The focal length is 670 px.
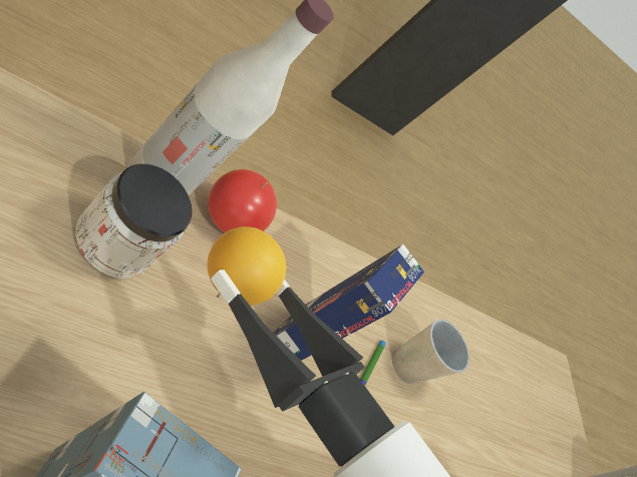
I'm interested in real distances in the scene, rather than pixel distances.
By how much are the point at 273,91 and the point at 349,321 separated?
240 mm

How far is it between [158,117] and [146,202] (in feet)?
4.434

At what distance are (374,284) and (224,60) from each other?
260 mm

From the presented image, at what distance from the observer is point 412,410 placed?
889 mm

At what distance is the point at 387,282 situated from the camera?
670 millimetres

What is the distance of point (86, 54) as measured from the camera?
183.7 cm

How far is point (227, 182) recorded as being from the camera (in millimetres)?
769

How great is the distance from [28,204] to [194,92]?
200 mm

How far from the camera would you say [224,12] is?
2.375m

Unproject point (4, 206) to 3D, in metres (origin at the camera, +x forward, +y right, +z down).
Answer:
(0.633, -0.305, -0.031)

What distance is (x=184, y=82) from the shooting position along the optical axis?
2053 millimetres

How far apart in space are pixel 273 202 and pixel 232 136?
0.137 meters

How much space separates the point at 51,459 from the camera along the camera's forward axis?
1.770ft

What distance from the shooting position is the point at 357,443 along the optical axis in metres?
0.457

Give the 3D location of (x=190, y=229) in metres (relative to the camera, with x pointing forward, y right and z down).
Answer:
(0.778, -0.150, -0.010)

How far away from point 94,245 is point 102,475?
28.3 cm

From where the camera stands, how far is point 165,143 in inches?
27.45

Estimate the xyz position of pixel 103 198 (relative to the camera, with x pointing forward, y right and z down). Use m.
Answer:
(0.626, -0.204, -0.038)
